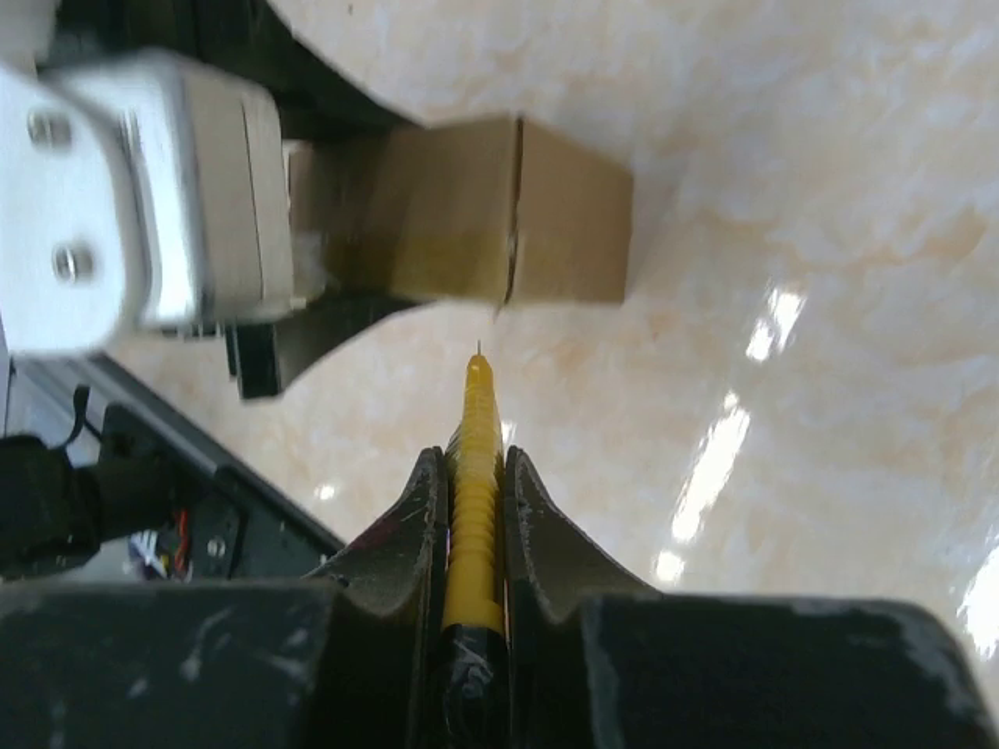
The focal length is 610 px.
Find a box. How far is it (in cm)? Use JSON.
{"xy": [490, 209], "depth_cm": 20.1}
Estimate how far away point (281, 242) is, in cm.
11.1
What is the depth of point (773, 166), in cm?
24.8
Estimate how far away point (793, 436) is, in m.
0.252
